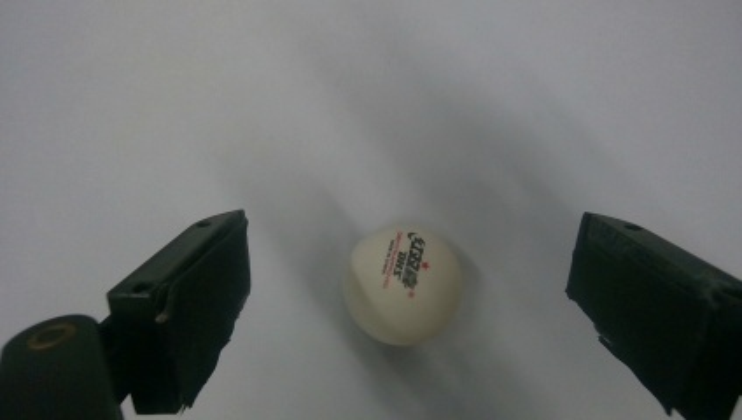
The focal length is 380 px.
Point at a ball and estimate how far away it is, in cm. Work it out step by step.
Position in the image: (403, 279)
Edge pixels: (402, 226), (402, 345)
Apparent size = 345 − 226 = 119 px
Actual size ≈ 3.7 cm
Depth = focal length × actual size / apparent size = 380 × 3.7 / 119 = 11.8 cm
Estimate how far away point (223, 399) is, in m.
0.143
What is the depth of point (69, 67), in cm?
16.5
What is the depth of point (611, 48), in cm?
16.6
